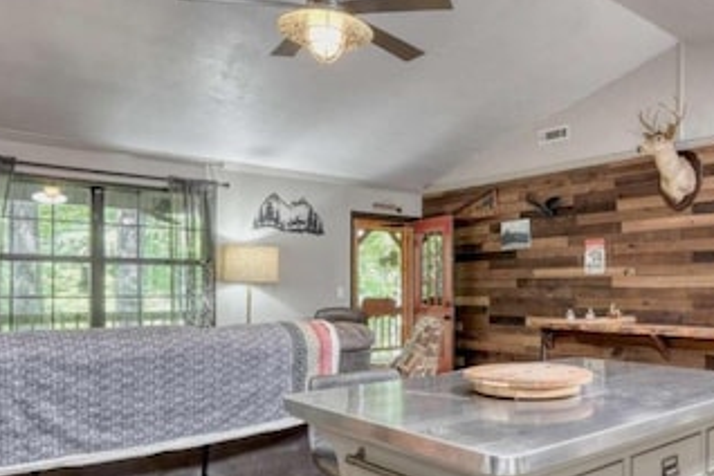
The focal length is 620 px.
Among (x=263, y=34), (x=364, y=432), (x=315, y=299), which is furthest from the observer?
(x=315, y=299)

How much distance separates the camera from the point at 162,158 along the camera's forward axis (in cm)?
634

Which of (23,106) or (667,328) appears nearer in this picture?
(667,328)

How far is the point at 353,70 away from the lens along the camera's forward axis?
5053 millimetres

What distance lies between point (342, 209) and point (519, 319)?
97.6 inches

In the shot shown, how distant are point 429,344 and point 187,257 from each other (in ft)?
10.4

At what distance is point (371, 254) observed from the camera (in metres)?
7.58

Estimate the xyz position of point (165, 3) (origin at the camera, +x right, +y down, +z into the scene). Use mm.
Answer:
(-1086, -1395, 4227)

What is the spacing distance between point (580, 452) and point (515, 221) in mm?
4897

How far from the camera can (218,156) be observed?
6368 millimetres

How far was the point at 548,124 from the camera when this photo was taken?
5.63 meters

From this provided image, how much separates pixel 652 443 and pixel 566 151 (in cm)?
429

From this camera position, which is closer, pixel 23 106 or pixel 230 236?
pixel 23 106

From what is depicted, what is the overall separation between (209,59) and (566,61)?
268cm

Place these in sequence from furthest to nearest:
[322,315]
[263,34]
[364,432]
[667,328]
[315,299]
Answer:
1. [315,299]
2. [322,315]
3. [263,34]
4. [667,328]
5. [364,432]

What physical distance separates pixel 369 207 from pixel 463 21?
3.26 m

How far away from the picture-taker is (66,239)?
5922mm

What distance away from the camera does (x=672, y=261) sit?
168 inches

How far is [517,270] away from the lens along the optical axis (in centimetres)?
586

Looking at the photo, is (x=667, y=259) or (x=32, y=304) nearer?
(x=667, y=259)

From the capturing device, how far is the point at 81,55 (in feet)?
15.5

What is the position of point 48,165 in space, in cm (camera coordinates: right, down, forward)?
(-244, -56, 588)

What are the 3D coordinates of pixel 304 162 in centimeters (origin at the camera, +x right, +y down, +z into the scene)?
(-46, -75, 668)
